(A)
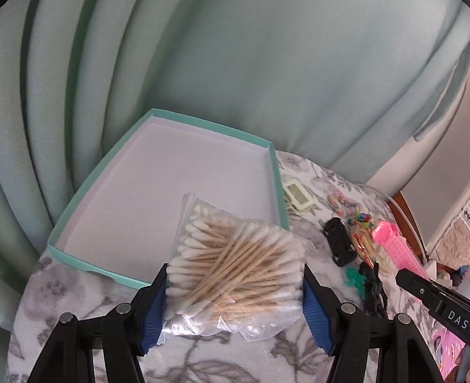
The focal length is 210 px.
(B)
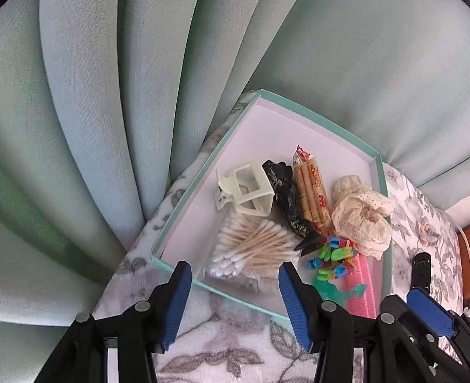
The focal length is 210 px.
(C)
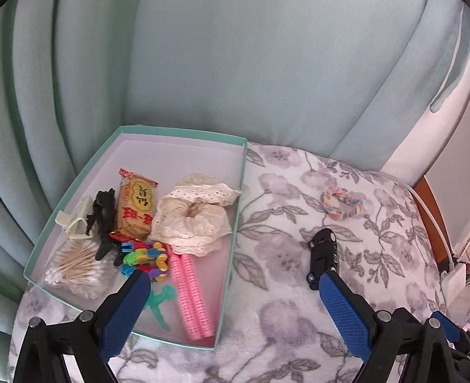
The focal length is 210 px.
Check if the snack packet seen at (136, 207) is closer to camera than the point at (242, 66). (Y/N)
Y.
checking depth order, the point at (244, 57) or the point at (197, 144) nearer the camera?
Closer: the point at (244, 57)
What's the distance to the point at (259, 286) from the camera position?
21.9 centimetres from the camera.
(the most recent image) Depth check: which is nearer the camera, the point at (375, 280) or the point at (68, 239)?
The point at (68, 239), it seems.
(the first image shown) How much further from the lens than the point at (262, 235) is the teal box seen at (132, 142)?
The gap is 20.7 centimetres.
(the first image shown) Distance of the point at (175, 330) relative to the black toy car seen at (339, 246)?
Straight line: 26.6 centimetres.
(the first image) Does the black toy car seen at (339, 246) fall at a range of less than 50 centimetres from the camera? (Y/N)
Y.
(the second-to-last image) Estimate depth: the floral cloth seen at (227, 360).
13.2 centimetres, roughly.
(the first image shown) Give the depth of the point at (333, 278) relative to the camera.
The camera is 25.9 centimetres from the point at (333, 278).
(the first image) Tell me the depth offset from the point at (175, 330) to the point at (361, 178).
The point at (361, 178) is 38.3 centimetres farther back.
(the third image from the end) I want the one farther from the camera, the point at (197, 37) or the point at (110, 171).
That's the point at (197, 37).
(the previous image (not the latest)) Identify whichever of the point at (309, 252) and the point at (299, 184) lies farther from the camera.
The point at (299, 184) is more distant.
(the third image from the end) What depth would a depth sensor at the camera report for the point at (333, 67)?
30.9 centimetres from the camera.
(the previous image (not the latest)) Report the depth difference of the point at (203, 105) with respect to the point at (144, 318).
About 12.4 centimetres further away.
